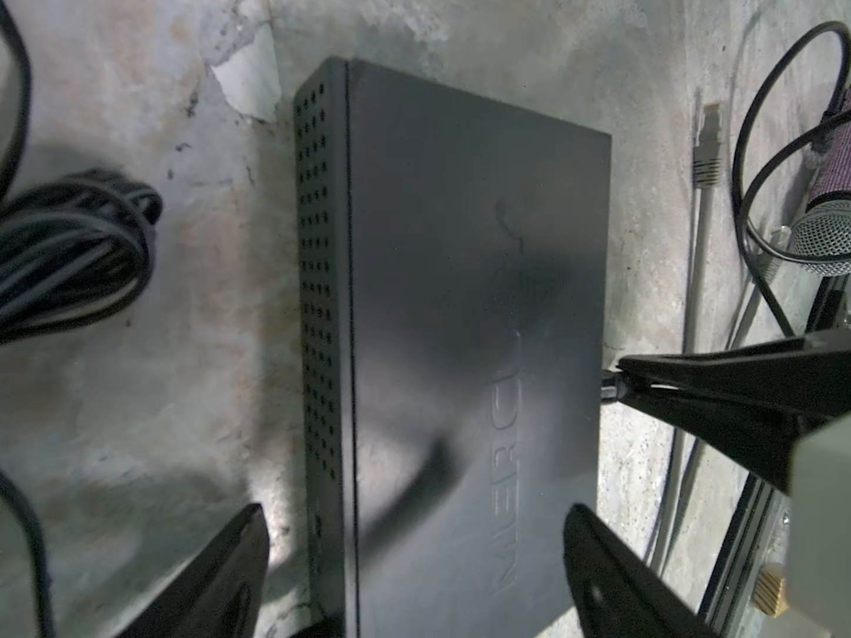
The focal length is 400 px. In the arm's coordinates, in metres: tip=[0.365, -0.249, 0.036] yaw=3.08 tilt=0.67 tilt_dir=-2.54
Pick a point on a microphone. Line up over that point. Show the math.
Microphone: pixel (837, 227)
Where the gripper would land: (404, 516)
Offset right in the picture ~ 0.380 m
Offset up in the picture ~ 0.083 m
Picture right, in the arm's axes = (cos(yaw), sin(yaw)) = (cos(3.08), sin(3.08)) = (-0.998, 0.062)
Picture up, in the arm's axes = (-sin(yaw), cos(yaw)) = (-0.062, -0.998)
Move = offset right * picture right + offset up * picture up = 0.380 * (-0.998, 0.062) + 0.083 * (-0.062, -0.998) = (-0.384, -0.059) m
Goal = tip + move = (0.365, -0.249) + (-0.384, -0.059) = (-0.019, -0.308) m
Length of the move = sqrt((-0.384)**2 + (-0.059)**2) = 0.389 m
Lined up to begin with (within 0.02 m)? 0.389 >= 0.02, so no
